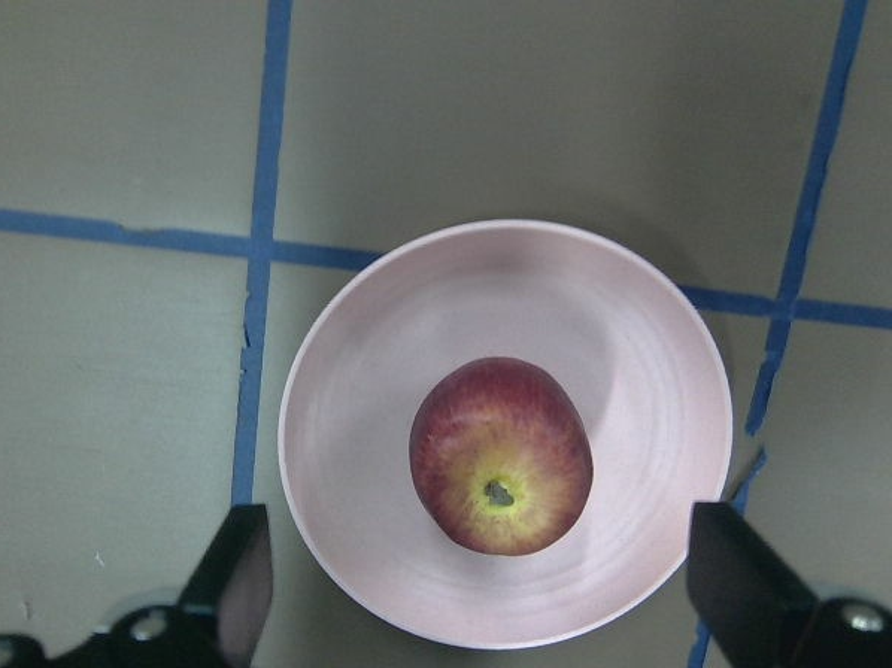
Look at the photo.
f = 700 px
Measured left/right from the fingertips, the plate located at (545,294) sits 0.037 m right.
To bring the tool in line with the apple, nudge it right.
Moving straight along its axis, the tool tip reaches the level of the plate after 0.157 m.
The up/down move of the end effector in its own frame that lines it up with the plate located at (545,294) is 0.034 m up.
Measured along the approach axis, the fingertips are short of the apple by 0.094 m.
